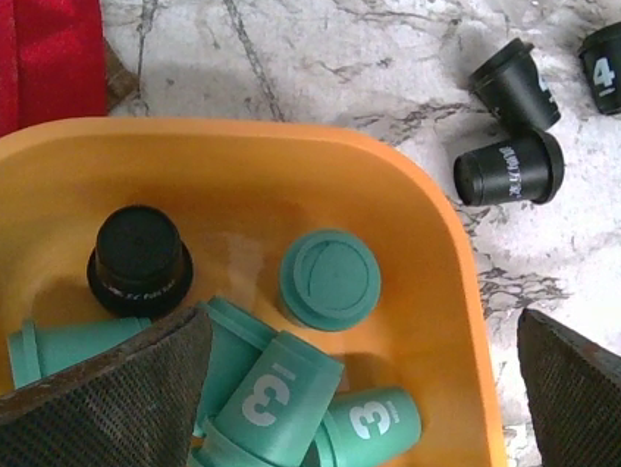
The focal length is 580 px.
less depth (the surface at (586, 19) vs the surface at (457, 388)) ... surface at (457, 388)
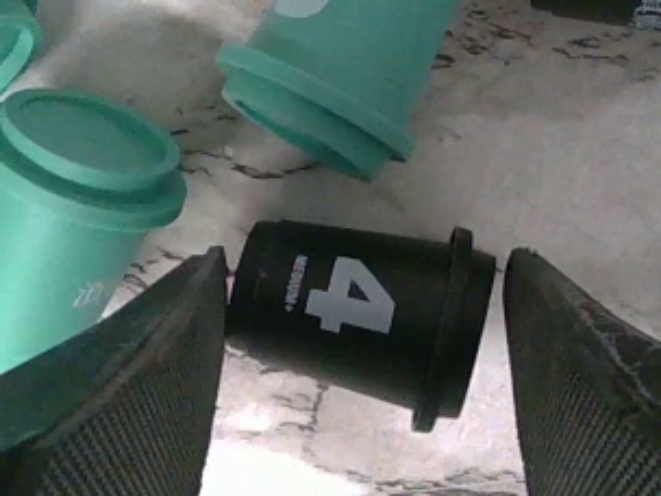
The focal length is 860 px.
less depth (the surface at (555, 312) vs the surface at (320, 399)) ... surface at (555, 312)
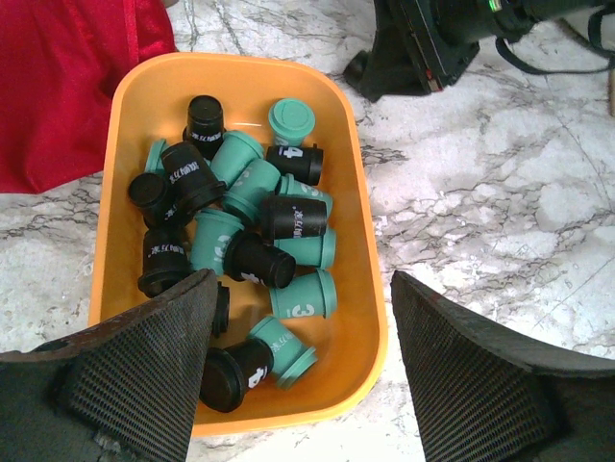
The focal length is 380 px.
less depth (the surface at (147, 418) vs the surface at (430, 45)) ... surface at (147, 418)
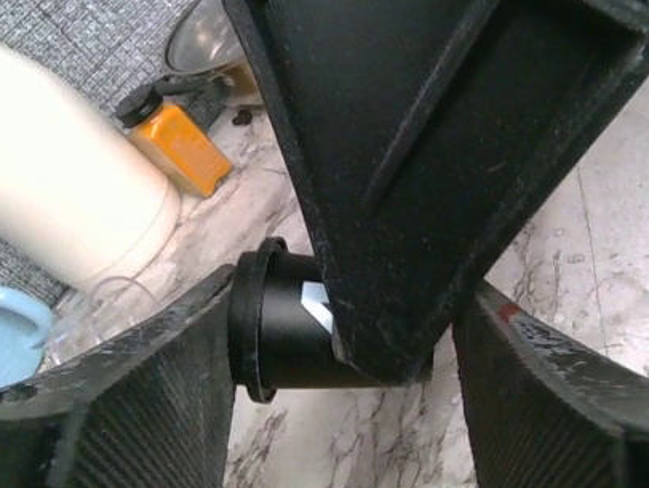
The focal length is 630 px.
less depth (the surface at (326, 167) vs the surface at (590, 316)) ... surface at (326, 167)
